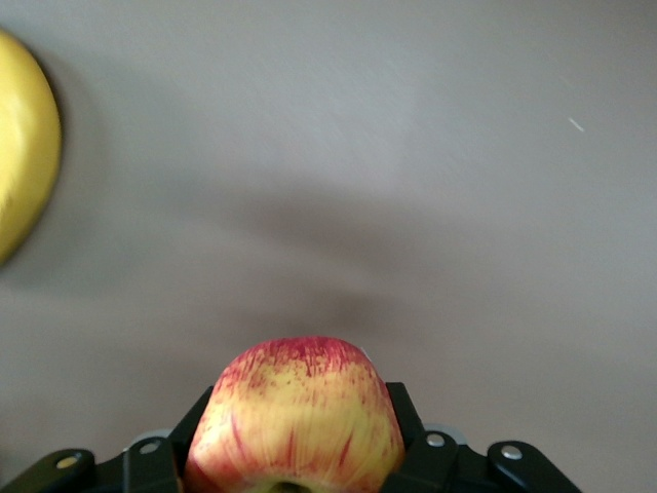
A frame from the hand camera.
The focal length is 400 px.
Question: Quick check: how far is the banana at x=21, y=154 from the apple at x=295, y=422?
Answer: roughly 25.9 cm

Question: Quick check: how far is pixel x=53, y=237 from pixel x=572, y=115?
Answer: roughly 37.5 cm

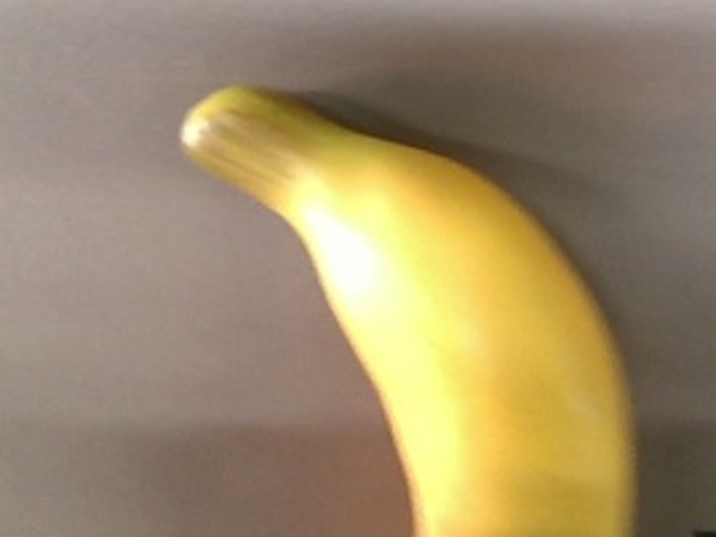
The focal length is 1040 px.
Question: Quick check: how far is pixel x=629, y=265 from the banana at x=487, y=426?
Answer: roughly 4.2 cm

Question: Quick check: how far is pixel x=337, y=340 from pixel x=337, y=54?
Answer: roughly 5.4 cm

